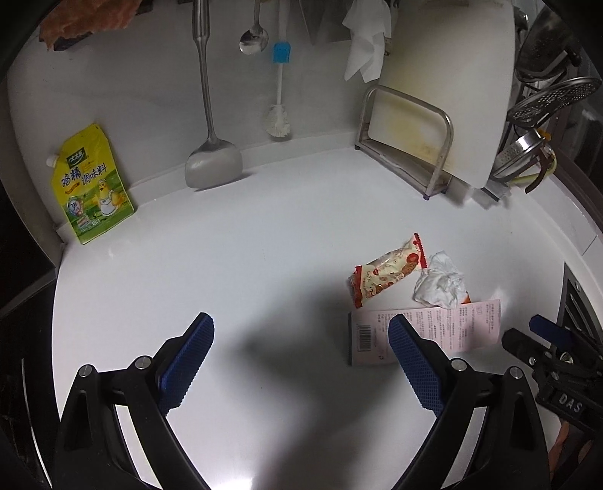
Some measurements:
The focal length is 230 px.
i need the depth for the pink printed sheet at (x=445, y=332)
Answer in a sentence. In this image, the depth of the pink printed sheet at (x=445, y=332) is roughly 19.5 centimeters.
Between pixel (x=164, y=303) and the hanging spatula at (x=213, y=162), how far is it? Tell me briefly. The hanging spatula at (x=213, y=162) and pixel (x=164, y=303) are 20.5 centimeters apart.
Find which of the crumpled white tissue at (x=439, y=283) and the hanging spatula at (x=213, y=162) lies farther from the camera. Answer in a sentence. Between the crumpled white tissue at (x=439, y=283) and the hanging spatula at (x=213, y=162), the object deeper in the scene is the hanging spatula.
Note to self: check how much farther the metal rack at (x=426, y=147) is from the camera than pixel (x=164, y=303). Answer in a sentence. Taking pixel (x=164, y=303) as the reference, the metal rack at (x=426, y=147) is farther away by 11.5 centimeters.
Pixel (x=196, y=284) is how far from the camera? Answer in a sentence. Relative to the camera, pixel (x=196, y=284) sits at a depth of 24.1 centimeters.
Report the depth value at pixel (x=204, y=432). Tell me briefly. The depth of pixel (x=204, y=432) is 14.2 centimeters.
